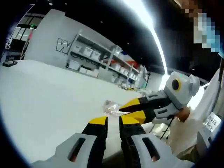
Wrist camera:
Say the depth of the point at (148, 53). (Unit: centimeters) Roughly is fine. ~331 centimeters.
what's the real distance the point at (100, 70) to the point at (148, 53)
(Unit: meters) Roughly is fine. ~3.02 meters.
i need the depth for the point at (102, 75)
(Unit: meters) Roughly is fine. ~1.56 meters.
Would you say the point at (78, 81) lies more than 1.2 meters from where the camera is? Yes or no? No.
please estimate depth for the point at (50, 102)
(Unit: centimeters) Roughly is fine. ~12 centimeters.
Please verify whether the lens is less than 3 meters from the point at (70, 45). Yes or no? Yes.
